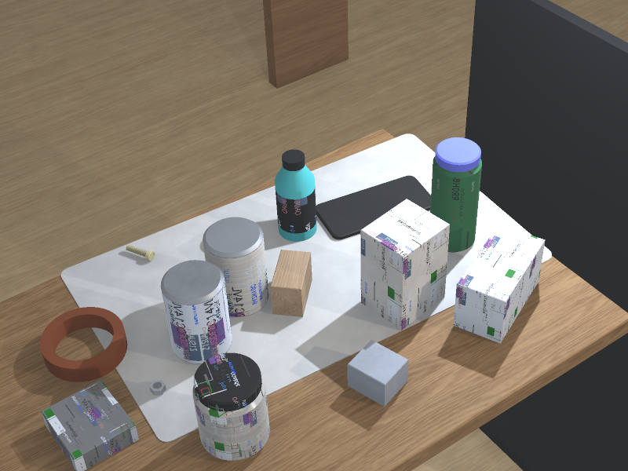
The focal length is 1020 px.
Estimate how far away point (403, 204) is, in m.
1.245
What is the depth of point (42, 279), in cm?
250.7
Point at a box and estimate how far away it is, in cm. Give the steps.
Pixel: (89, 425)
Edge pixels: (58, 443), (121, 407)
Size in the image = √((121 − 58)² + (443 − 407)²) = 73 px
Actual size ≈ 7.8 cm
Depth = focal length × actual size ÷ size in the image = 1020 × 7.8 ÷ 73 = 109.0 cm
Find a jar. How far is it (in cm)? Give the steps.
Pixel: (231, 406)
Edge pixels: (224, 353), (237, 459)
Size in the image = √((237 − 224)² + (459 − 353)²) = 107 px
Actual size ≈ 11.7 cm
Depth = focal length × actual size ÷ size in the image = 1020 × 11.7 ÷ 107 = 111.5 cm
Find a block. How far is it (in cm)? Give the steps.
Pixel: (291, 282)
Edge pixels: (288, 315), (294, 251)
Size in the image = √((294 − 288)² + (315 − 251)²) = 64 px
Actual size ≈ 8.2 cm
Depth = focal length × actual size ÷ size in the image = 1020 × 8.2 ÷ 64 = 130.7 cm
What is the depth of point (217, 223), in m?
1.253
